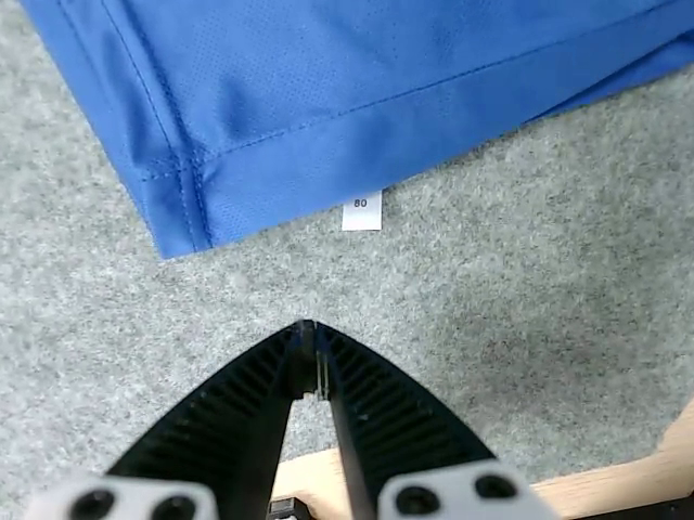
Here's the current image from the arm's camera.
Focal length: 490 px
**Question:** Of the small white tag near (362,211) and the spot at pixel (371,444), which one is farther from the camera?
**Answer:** The small white tag near (362,211).

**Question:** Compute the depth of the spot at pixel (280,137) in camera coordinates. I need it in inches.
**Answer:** 6.5 in.

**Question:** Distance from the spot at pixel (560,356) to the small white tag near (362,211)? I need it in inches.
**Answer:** 4.0 in.

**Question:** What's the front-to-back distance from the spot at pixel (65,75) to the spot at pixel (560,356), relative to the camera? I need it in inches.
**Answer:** 1.6 in.

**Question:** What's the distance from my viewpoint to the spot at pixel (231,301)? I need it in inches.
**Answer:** 7.7 in.

